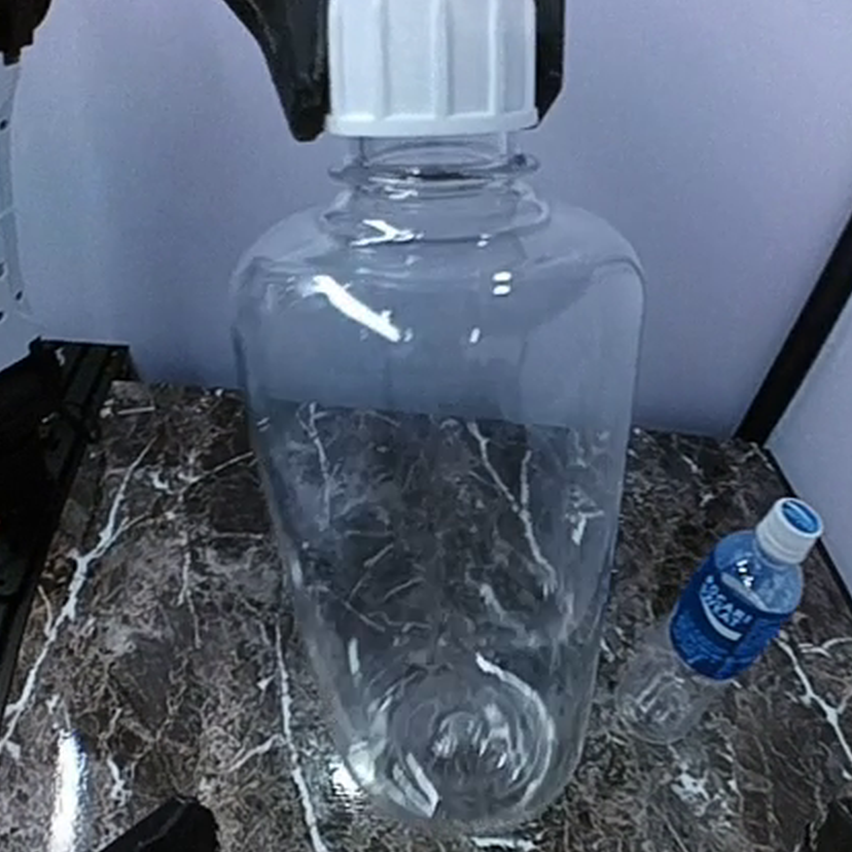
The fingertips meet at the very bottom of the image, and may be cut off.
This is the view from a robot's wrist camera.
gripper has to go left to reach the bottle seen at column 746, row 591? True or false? false
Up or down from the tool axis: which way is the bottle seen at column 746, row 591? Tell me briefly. You'd move down.
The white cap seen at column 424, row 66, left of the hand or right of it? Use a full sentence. The white cap seen at column 424, row 66 is positioned to the gripper's left.
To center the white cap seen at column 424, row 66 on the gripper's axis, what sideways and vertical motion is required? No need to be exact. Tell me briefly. Move the gripper 0.01 m left and 0.10 m up.
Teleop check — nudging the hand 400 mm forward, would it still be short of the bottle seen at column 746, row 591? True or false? false
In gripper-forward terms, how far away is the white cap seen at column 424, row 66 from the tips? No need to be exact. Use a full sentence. The approach depth from the fingertips to the white cap seen at column 424, row 66 is about 0.04 m.
